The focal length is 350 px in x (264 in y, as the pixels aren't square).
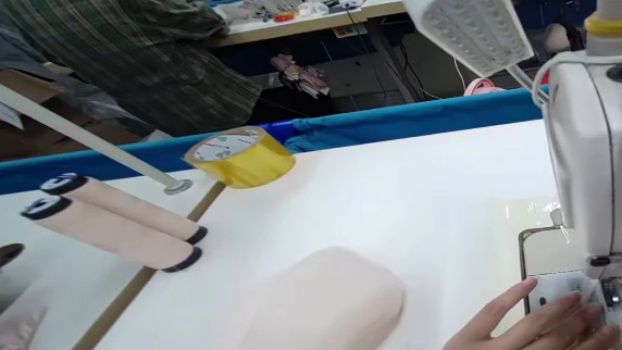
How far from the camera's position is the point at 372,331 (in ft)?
0.843

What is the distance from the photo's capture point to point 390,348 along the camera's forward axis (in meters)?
0.257

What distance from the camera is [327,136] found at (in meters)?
0.707

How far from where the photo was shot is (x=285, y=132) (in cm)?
71.0

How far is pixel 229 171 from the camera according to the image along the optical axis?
22.54 inches

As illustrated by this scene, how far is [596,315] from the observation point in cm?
17.4

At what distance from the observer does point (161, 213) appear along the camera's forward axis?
0.501m

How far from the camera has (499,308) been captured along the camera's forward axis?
180 mm
